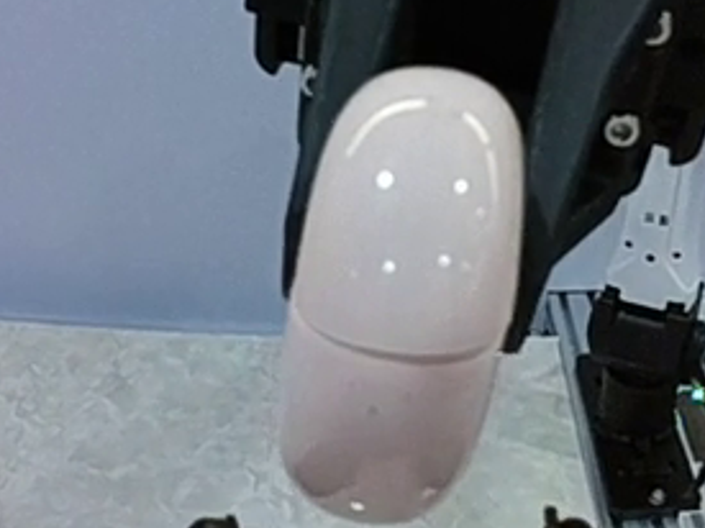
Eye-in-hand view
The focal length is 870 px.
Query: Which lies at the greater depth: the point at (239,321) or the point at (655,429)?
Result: The point at (239,321).
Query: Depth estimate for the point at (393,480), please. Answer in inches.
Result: ~3.1 inches.
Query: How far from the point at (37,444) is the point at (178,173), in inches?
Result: ~11.6 inches.
